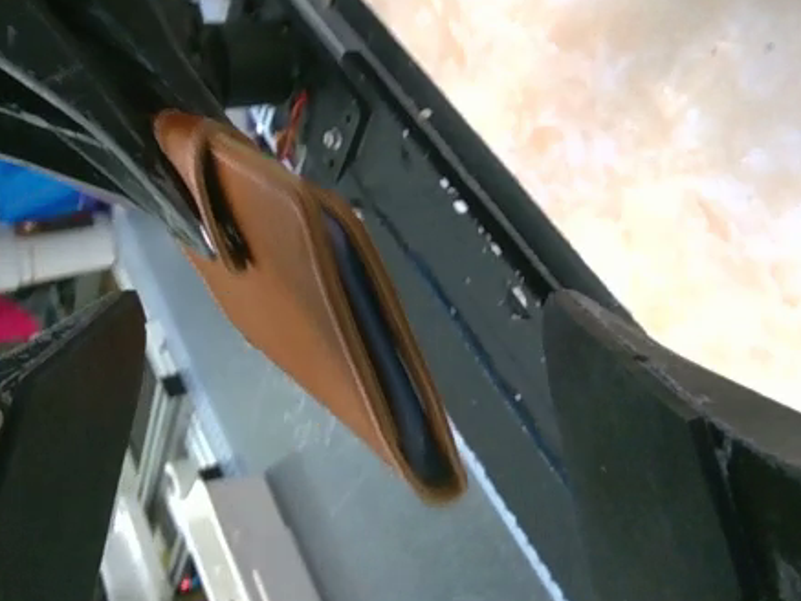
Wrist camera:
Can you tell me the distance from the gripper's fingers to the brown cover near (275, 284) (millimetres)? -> 22 mm
